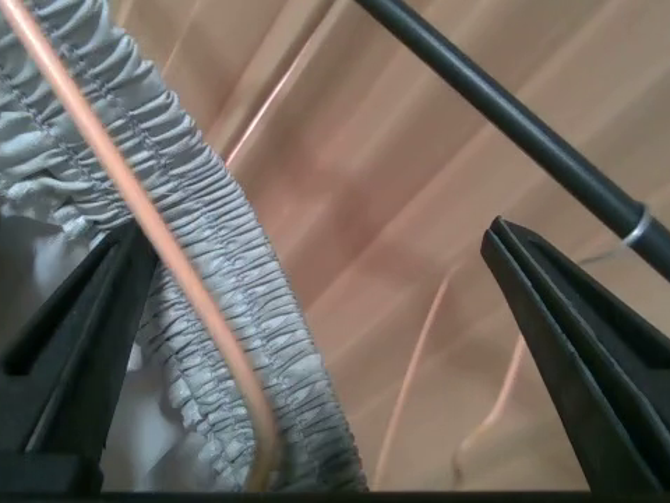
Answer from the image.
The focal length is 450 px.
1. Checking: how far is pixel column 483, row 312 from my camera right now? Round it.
About 66cm.
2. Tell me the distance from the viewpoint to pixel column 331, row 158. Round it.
About 66cm.
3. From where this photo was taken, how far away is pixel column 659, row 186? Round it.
About 53cm.
